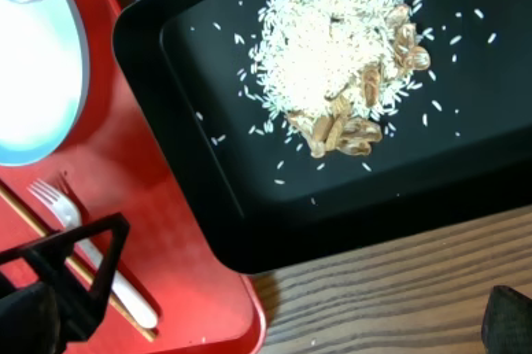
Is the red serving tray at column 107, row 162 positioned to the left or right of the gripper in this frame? left
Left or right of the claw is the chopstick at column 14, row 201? left
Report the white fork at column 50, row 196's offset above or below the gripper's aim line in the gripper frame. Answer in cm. down by 12.6 cm
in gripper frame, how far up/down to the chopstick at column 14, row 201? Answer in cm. down by 13.9 cm
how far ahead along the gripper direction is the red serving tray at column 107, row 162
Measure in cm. 24.2 cm
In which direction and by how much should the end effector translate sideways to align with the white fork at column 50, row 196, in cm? left by 18.8 cm
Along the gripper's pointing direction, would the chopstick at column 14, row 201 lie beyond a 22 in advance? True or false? false
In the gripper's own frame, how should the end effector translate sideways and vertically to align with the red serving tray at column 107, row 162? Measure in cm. left by 13.1 cm / down by 8.9 cm
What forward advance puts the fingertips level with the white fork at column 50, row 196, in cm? 24.9 cm
